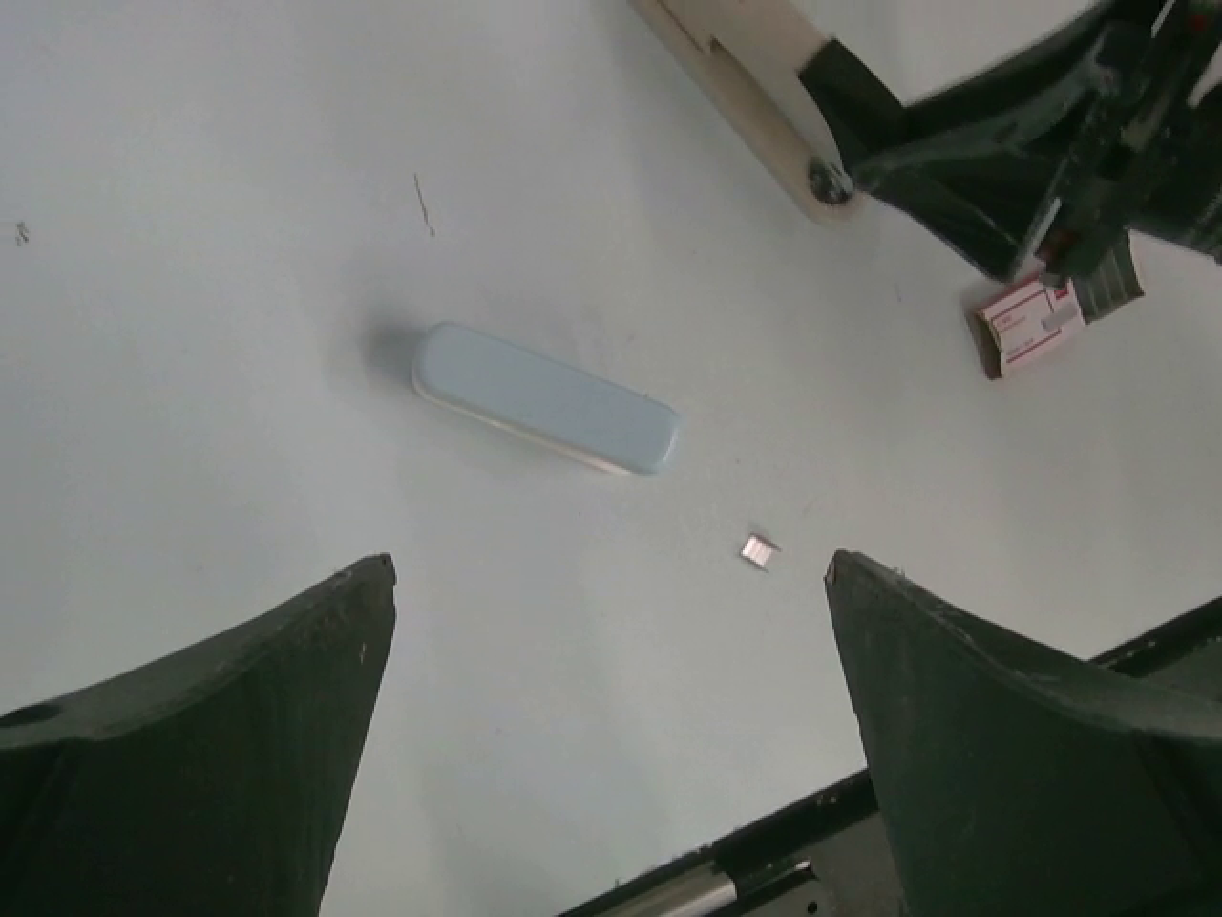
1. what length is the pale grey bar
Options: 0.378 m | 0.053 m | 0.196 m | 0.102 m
0.102 m
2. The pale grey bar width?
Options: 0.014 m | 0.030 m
0.030 m
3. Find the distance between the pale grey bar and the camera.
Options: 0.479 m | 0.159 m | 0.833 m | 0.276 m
0.276 m
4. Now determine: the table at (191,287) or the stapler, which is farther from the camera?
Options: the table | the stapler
the stapler
